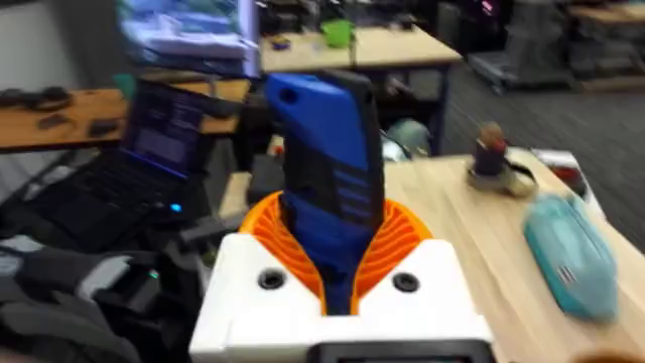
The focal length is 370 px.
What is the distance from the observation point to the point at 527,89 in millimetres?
4194

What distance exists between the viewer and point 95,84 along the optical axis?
3064mm

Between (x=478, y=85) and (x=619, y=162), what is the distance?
2.000 m

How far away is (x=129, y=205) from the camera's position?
923mm

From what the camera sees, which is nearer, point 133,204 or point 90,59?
point 133,204

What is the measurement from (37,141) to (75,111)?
29.7cm

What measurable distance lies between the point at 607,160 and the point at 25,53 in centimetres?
429.5

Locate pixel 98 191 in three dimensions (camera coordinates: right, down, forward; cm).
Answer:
(-60.9, 4.0, 97.9)

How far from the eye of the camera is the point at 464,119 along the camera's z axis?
3.719 m

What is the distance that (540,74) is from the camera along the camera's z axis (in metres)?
4.072

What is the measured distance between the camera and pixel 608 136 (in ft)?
11.122

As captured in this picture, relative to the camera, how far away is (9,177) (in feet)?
7.334

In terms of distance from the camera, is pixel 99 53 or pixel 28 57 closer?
pixel 28 57

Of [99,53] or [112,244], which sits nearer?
[112,244]

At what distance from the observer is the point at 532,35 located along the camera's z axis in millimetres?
3942

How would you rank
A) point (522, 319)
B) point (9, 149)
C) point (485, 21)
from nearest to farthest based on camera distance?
point (522, 319) < point (9, 149) < point (485, 21)

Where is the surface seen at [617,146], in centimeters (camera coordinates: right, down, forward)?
(254.7, -25.6, 323.0)

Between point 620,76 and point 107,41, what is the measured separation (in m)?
5.020

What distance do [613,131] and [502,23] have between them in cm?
186.8

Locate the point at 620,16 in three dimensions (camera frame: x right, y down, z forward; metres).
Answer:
(2.935, -1.597, 3.685)

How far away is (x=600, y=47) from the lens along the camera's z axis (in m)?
3.902

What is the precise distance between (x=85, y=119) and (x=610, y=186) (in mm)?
3318

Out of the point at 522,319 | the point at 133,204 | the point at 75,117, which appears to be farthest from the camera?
the point at 75,117
